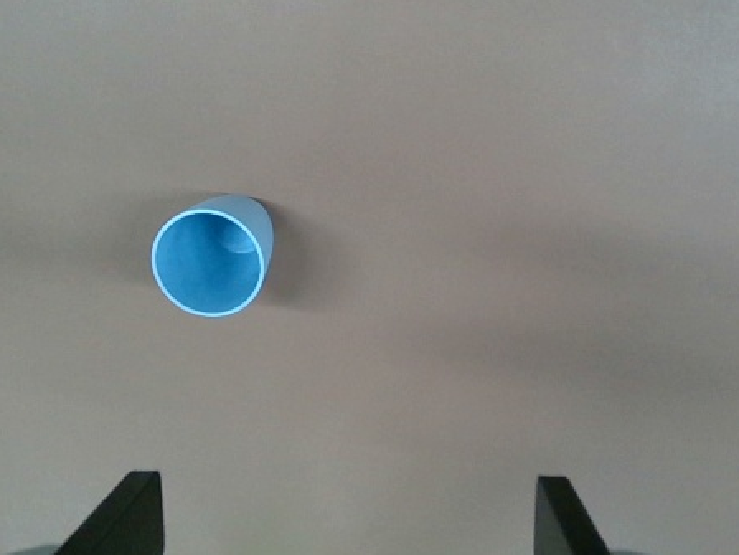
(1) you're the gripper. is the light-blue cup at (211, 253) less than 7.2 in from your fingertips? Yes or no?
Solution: no
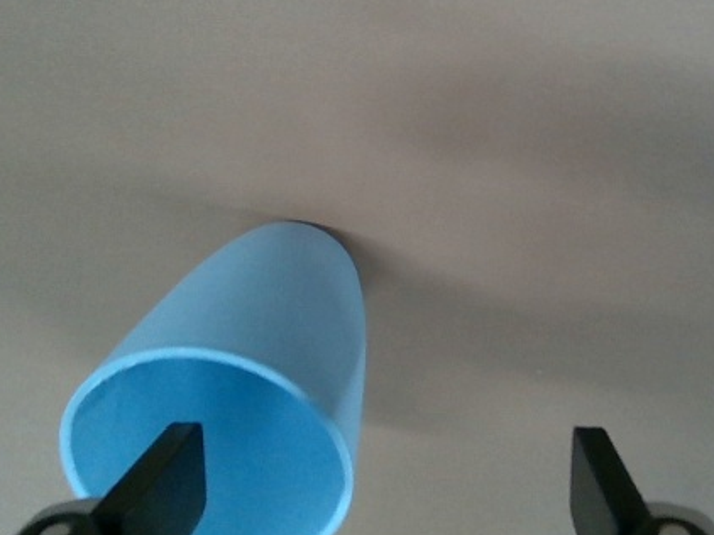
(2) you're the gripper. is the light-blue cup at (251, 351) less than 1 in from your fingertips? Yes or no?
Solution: no
